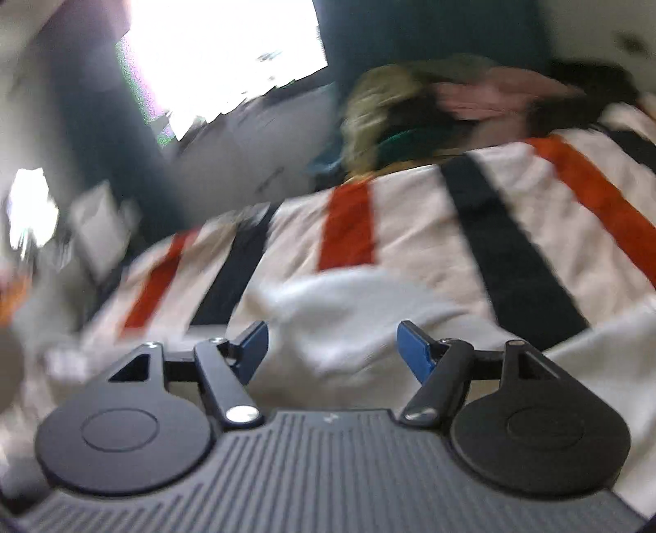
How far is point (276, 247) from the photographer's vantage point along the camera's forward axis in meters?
0.52

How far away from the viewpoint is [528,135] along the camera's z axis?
0.88 m

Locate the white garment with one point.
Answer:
(349,312)

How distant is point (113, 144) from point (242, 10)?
1.14 meters

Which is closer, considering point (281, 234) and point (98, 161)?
point (281, 234)

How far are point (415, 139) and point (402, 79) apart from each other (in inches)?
14.06

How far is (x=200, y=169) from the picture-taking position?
1684 millimetres

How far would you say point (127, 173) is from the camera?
1.57 meters

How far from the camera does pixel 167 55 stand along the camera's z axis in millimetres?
1426

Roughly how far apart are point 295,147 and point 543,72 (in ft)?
5.16

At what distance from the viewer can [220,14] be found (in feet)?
4.35

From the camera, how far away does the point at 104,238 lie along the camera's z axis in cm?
119.5

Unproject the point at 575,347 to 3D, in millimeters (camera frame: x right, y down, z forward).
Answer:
(187, 73, 175)

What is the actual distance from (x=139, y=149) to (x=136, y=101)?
0.32 m

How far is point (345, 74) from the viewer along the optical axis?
132.7 centimetres

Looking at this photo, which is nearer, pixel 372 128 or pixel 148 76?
pixel 372 128

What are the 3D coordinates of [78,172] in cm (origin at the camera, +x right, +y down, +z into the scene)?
(-181.4, -58.3, 154.9)
